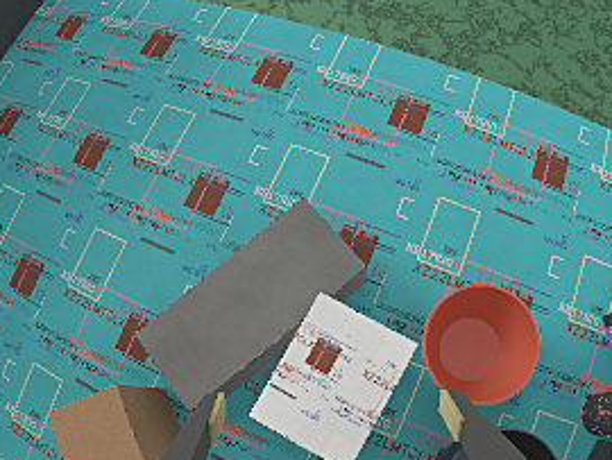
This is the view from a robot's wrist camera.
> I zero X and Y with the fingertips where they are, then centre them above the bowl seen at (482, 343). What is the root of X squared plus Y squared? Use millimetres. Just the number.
152
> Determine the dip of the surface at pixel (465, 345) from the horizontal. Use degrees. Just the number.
0
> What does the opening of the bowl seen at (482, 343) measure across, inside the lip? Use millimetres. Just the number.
123
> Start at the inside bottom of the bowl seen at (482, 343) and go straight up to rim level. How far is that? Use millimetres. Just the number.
61
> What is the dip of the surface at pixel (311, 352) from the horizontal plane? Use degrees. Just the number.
0
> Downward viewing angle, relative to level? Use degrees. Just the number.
70
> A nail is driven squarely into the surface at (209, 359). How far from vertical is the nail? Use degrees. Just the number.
0
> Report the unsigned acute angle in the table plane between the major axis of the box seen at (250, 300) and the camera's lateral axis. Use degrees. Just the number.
39
